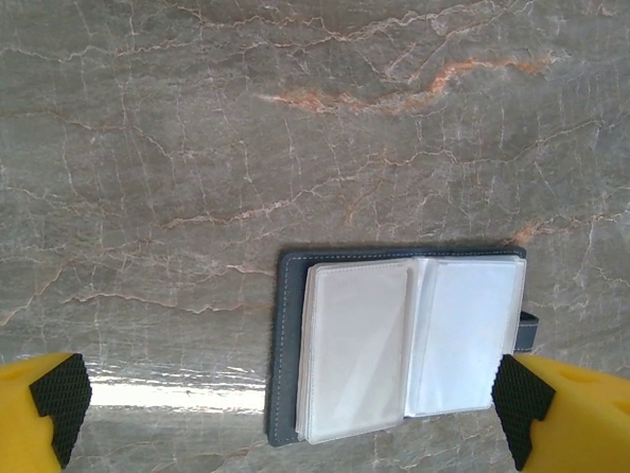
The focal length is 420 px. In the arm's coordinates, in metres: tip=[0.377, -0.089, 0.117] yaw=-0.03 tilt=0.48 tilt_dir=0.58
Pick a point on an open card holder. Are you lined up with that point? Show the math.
Open card holder: at (397, 346)
Going straight down, the gripper lands at: (202, 258)
Error right in the image: about 0.099 m
Error up in the image: about -0.058 m
Image right, in the arm's axes = (cos(yaw), sin(yaw)) = (cos(-0.03), sin(-0.03)) = (1.000, -0.030)
Image up, in the arm's axes = (-sin(yaw), cos(yaw)) = (0.030, 1.000)
Move = error right * image right + error up * image up = 0.099 * (1.000, -0.030) + (-0.058) * (0.030, 1.000) = (0.097, -0.061) m
New position = tip + move = (0.377, -0.089) + (0.097, -0.061) = (0.474, -0.150) m
Length of the move = sqrt(0.097^2 + (-0.061)^2) = 0.115 m
Lined up (within 0.02 m)? 0.115 >= 0.02, so no
